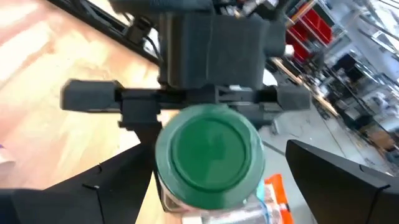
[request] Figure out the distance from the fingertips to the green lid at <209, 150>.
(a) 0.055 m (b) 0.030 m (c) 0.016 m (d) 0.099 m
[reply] (b)
